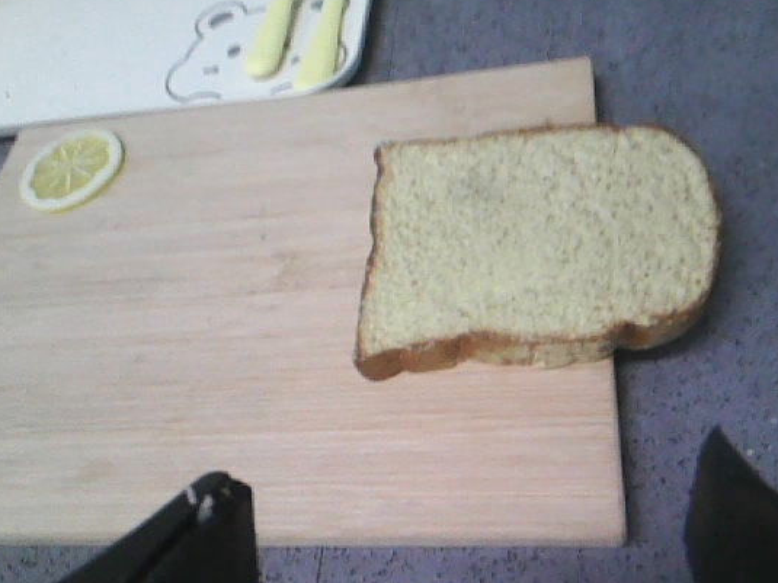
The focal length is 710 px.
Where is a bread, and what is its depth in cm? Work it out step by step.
Location: (548, 247)
Edge pixels: (368, 260), (717, 234)
Size in pixels = sqrt((717 - 368)**2 + (260 - 234)**2) = 350 px
True size ~ 13.8 cm
Distance = focal length * true size / size in pixels = 710 * 13.8 / 350 = 28.0 cm
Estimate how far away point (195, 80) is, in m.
0.432
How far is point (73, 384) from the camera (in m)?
0.319
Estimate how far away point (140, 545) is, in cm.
8.9
